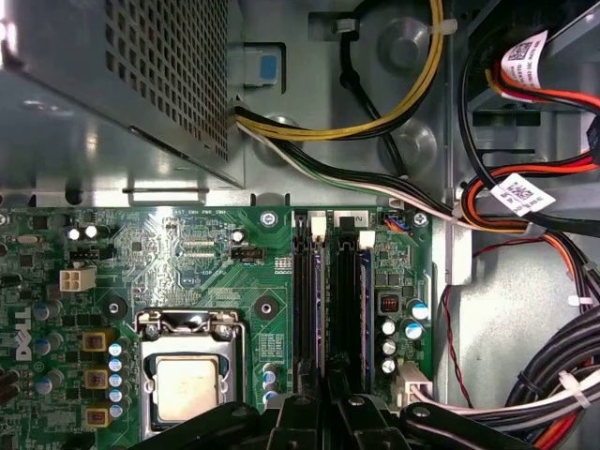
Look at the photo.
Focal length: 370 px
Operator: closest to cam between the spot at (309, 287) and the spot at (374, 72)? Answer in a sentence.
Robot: The spot at (309, 287) is nearer.
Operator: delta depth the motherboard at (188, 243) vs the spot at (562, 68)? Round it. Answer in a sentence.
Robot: The gap is 0.05 meters.
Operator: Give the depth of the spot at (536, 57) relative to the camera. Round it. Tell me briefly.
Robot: Roughly 0.12 meters.
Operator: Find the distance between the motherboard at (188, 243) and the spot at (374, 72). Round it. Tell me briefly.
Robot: Just about 0.13 meters.
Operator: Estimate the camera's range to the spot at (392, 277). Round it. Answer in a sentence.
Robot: Its depth is about 0.18 meters.
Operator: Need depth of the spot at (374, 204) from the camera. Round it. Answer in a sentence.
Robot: It's roughly 0.18 meters from the lens.
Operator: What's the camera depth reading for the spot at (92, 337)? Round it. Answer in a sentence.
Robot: It's 0.17 meters away.
